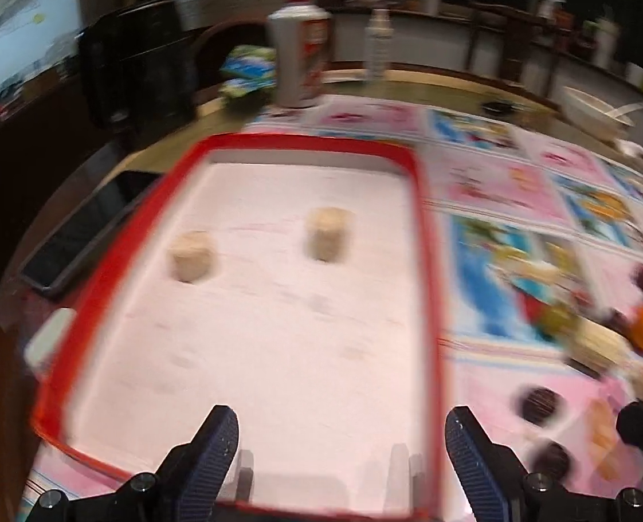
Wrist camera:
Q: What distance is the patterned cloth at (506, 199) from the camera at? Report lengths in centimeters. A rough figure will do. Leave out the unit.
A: 31
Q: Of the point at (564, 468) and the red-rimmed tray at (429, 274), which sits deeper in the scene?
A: red-rimmed tray at (429, 274)
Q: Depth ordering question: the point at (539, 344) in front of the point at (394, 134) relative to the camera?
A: Yes
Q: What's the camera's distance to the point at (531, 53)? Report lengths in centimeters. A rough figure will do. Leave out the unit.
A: 111
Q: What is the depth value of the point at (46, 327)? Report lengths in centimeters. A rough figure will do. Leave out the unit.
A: 21
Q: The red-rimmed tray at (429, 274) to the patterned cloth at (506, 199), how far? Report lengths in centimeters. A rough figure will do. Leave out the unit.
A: 17
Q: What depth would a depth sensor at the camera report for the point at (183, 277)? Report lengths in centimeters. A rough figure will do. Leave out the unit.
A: 22
